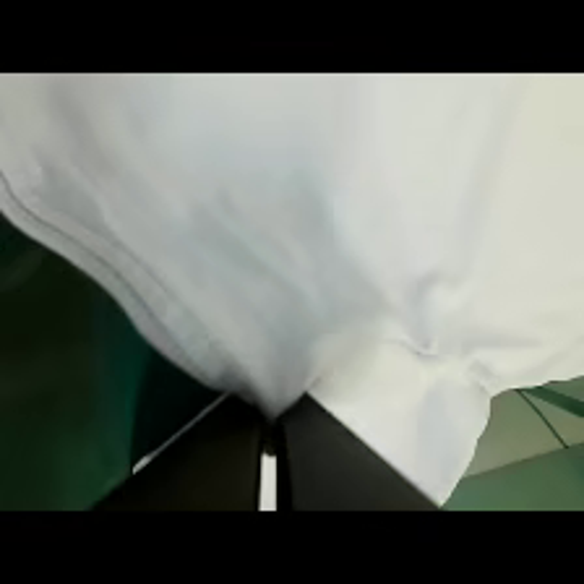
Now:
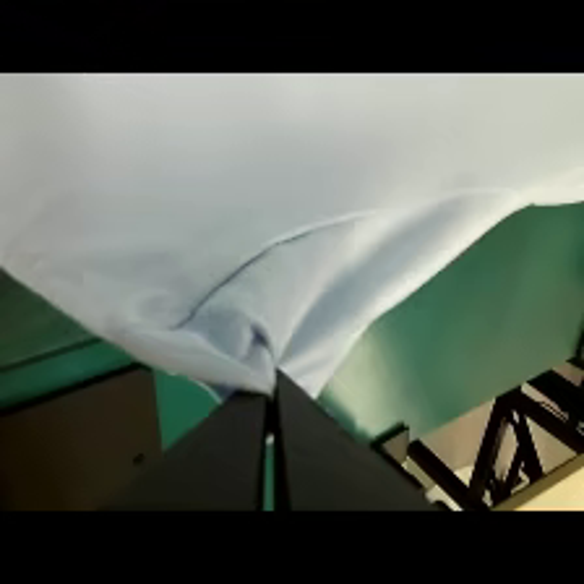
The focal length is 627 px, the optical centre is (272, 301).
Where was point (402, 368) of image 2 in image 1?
out of view
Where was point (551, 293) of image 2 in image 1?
out of view
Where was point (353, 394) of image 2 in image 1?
out of view
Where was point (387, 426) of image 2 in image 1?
out of view
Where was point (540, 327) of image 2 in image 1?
out of view
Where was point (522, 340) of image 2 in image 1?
out of view
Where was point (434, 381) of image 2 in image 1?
out of view
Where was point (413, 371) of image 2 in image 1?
out of view
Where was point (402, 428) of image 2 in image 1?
out of view
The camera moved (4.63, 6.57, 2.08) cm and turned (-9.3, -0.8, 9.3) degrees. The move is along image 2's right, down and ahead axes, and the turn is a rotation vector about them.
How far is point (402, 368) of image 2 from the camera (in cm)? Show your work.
Same point in image 1: out of view, so can't triangulate
Depth: about 43.7 cm
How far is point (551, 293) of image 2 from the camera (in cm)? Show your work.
Same point in image 1: out of view, so can't triangulate
Depth: about 50.4 cm
